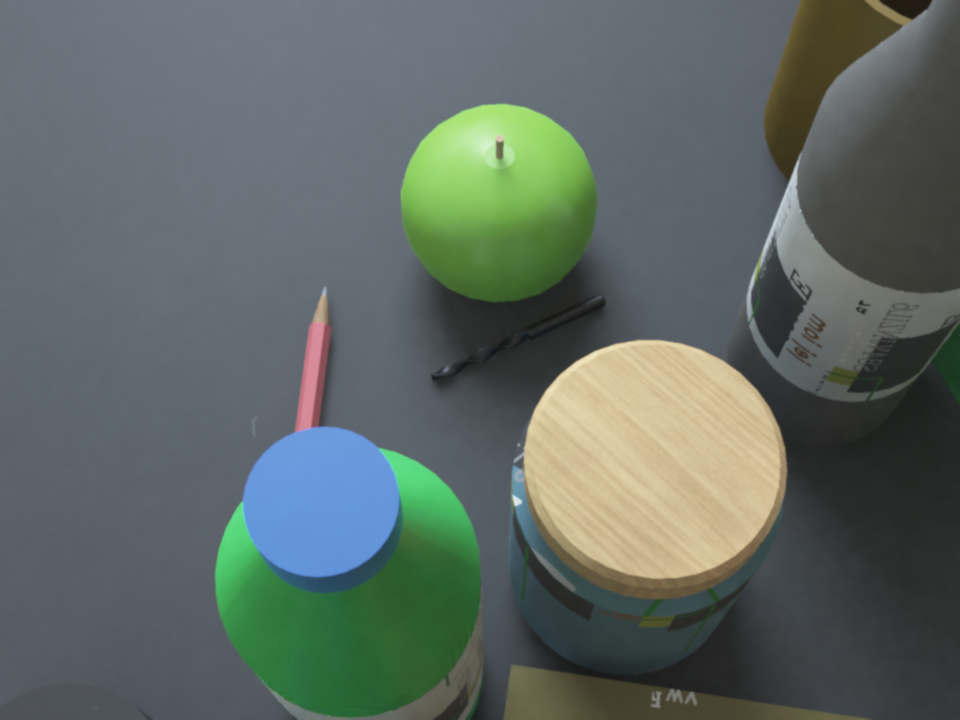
1. In terms of depth, which comes first from the camera: the jar located at (642, 504) or the bottle located at (353, 583)?
bottle
2. Find the depth of the surface at (493, 485). Give it in cm. Just the number.
44.9
3. For the surface at (321, 663) and the surface at (664, 118), which is farther from the camera?
surface at (664, 118)
4. What is the direct line distance between the bottle located at (353, 583) and the jar located at (642, 504), in cm? Just the number.
9.5
5. Depth check: is the surface at (710, 717) in front of the surface at (227, 204) from the camera's point of view?
Yes.
6. please estimate depth for the surface at (295, 584)
Give it in cm. Just the number.
26.7
7. What's the z-distance of the surface at (697, 413) from the camera, in cm? Just the number.
34.5
